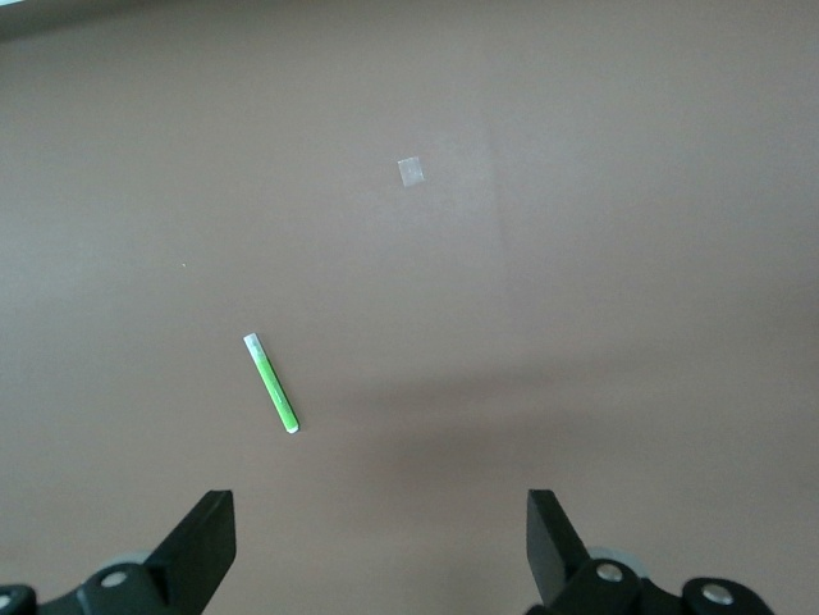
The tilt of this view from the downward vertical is 9 degrees.
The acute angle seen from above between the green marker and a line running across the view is 64 degrees.
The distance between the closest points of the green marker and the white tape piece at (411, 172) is 26 centimeters.
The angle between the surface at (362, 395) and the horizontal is 0 degrees.
